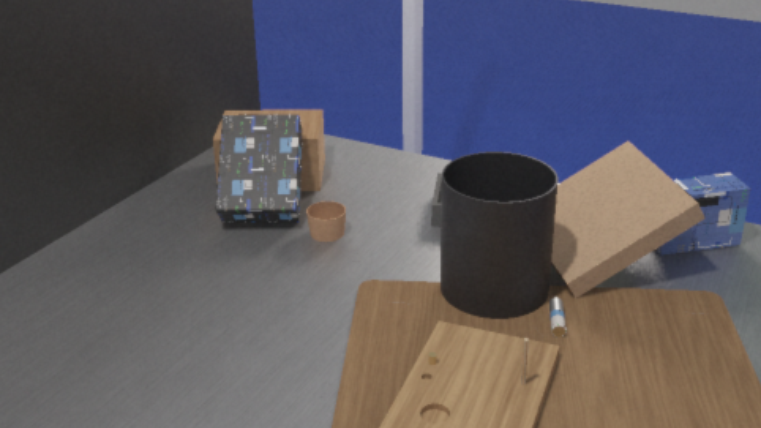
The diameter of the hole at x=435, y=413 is 0.026 m.
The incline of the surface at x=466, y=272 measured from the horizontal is 90 deg.
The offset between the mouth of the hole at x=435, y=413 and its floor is 0.006 m.
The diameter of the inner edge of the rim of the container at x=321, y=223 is 0.045 m.
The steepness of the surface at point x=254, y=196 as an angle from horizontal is 41 deg.
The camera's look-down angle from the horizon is 29 deg.
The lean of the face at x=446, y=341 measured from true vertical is 90 deg.
